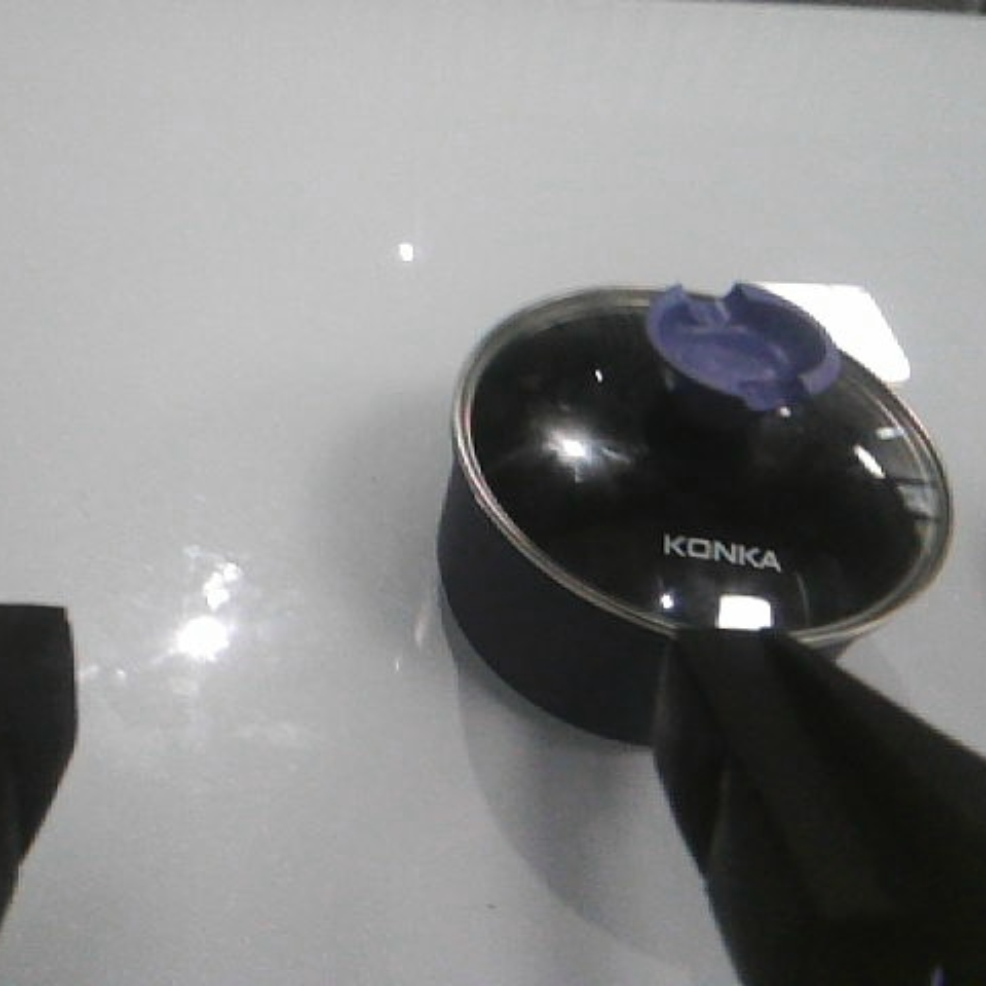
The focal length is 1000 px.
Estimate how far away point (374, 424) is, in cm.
46.6
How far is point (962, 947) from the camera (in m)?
0.069
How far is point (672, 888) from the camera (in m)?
0.339
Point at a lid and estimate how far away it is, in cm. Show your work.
Position in the image: (701, 467)
Endpoints: (454, 435), (943, 480)
Apparent span = sqrt((943 - 454)^2 + (480 - 435)^2) = 491 px
Physical span ≈ 17.1 cm
Depth = focal length * physical span / apparent span = 1000 * 17.1 / 491 = 34.8 cm
